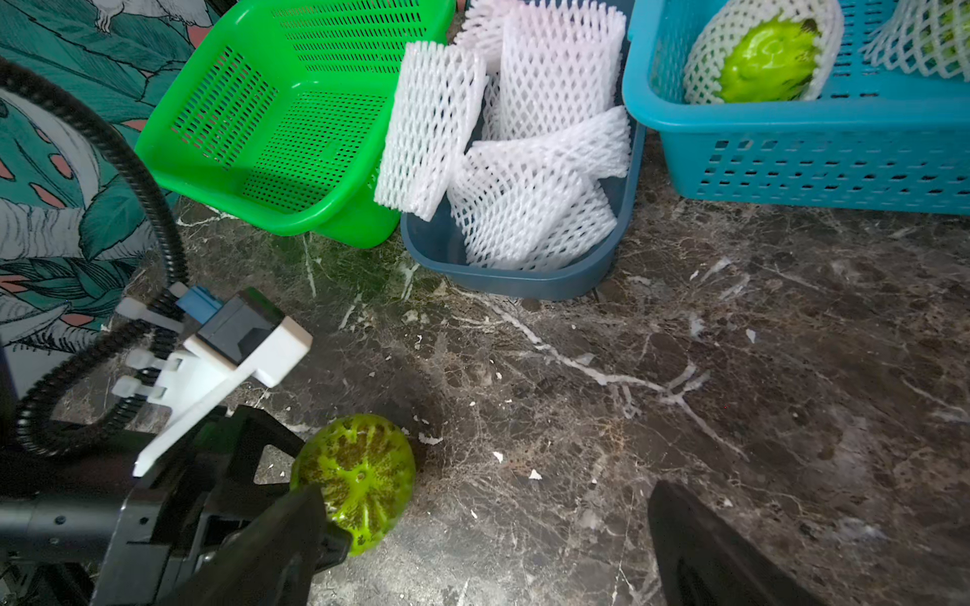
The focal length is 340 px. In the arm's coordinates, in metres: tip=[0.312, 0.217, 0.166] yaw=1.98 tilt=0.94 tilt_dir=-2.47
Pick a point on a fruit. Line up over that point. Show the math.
Fruit: pixel (362, 473)
Going straight down, the gripper lands at: (557, 491)
Offset right in the image ≈ -0.107 m
Offset up in the image ≈ 0.008 m
Image right, in the arm's axes = (cos(yaw), sin(yaw)) = (cos(1.98), sin(1.98)) = (-0.398, 0.917)
Image up, in the arm's axes = (-sin(yaw), cos(yaw)) = (-0.917, -0.398)
Move = offset right × image right + offset up × image up = -0.107 × (-0.398, 0.917) + 0.008 × (-0.917, -0.398) = (0.035, -0.101) m
Target = tip + move = (0.312, 0.217) + (0.035, -0.101) = (0.347, 0.116) m
Length of the move = √(0.035² + (-0.101)²) = 0.107 m
Lined up already (within 0.02 m)? 0.107 ≥ 0.02, so no
